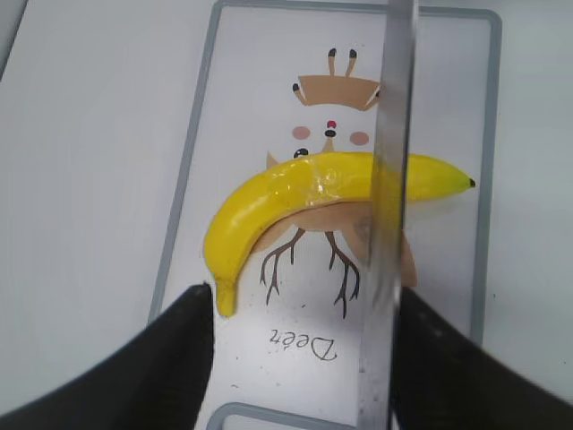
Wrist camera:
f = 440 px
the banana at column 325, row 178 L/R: right
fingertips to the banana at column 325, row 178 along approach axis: 17.1 cm
